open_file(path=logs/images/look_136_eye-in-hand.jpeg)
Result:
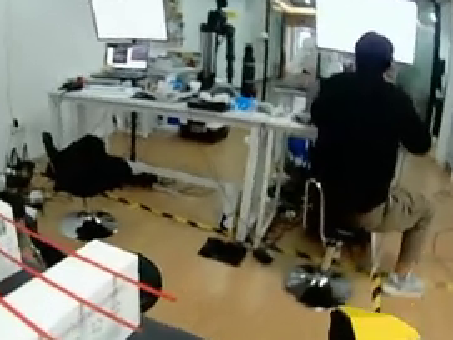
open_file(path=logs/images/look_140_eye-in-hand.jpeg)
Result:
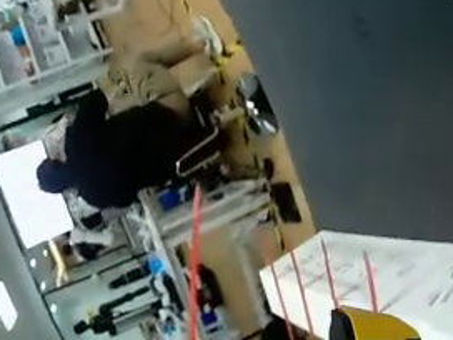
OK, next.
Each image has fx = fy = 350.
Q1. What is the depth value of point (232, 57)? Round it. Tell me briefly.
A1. About 1.9 m.

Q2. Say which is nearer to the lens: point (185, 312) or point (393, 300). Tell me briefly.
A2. The nearer one is point (393, 300).

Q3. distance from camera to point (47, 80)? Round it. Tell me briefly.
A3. It's about 4.1 m away.

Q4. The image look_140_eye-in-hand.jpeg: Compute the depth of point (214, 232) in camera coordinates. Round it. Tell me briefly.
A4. Approximately 3.4 m.

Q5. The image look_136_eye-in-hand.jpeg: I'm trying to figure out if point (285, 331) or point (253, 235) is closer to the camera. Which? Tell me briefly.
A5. The closer one is point (285, 331).

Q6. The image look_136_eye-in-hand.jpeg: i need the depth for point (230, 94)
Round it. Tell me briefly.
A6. Roughly 2.1 m from the viewpoint.

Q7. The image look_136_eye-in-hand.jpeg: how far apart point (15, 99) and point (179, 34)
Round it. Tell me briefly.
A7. It comes to 3.1 m.

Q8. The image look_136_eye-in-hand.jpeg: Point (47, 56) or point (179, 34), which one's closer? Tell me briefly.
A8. Point (47, 56) sits closer.

